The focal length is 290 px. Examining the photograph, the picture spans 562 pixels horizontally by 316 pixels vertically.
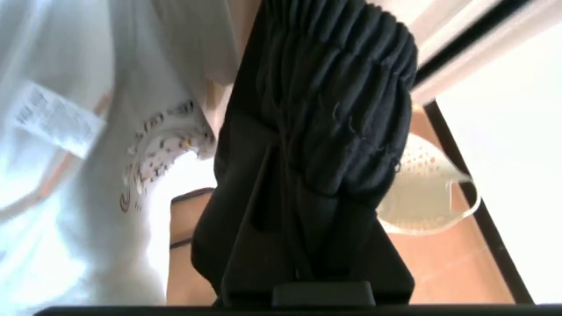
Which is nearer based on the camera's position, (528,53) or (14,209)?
(14,209)

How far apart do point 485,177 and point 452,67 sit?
22.99 inches

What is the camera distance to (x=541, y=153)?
112.5 centimetres

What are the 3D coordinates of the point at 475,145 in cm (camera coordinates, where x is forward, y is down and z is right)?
(137.9, -5.7, 94.8)

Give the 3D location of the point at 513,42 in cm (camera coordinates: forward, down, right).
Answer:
(106.1, -42.6, 86.8)

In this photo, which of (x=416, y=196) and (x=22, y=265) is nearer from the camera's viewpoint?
(x=22, y=265)

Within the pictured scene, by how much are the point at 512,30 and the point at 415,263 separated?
39.04 inches

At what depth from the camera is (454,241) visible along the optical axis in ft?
4.578

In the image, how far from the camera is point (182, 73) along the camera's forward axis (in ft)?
1.074

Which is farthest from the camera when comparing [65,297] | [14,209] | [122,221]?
[122,221]

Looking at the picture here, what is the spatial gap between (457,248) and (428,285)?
0.250 metres

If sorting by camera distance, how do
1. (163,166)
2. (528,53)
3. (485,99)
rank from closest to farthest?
(163,166) < (528,53) < (485,99)

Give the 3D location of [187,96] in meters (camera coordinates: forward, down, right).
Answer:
(0.351, -0.075, -0.113)

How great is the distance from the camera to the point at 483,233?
4.714ft

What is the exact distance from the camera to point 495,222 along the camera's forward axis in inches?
53.59

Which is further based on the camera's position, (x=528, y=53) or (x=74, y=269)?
(x=528, y=53)

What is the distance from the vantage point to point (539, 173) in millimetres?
1146

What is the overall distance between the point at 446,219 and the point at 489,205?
1.673 ft

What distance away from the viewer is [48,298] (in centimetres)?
23.4

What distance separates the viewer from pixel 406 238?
134.2cm

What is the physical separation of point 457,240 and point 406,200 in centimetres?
39.9

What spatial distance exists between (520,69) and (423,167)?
0.526 m

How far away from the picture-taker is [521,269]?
1295 mm
